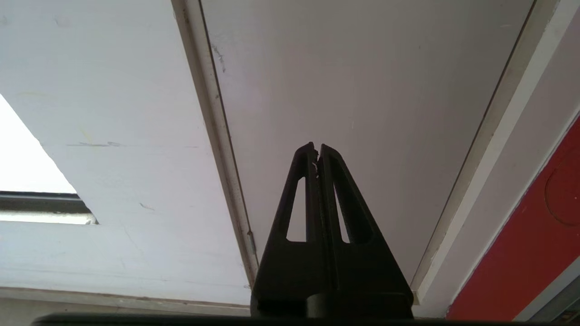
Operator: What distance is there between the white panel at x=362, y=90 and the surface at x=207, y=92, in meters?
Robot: Roughly 0.299 meters.
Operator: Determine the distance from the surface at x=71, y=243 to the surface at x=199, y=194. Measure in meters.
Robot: About 0.567 meters.
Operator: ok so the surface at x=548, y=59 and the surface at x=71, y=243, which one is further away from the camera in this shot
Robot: I'd go with the surface at x=71, y=243.
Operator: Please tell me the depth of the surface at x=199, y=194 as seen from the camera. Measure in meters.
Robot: About 0.727 meters.
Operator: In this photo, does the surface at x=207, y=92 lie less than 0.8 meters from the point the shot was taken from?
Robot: Yep
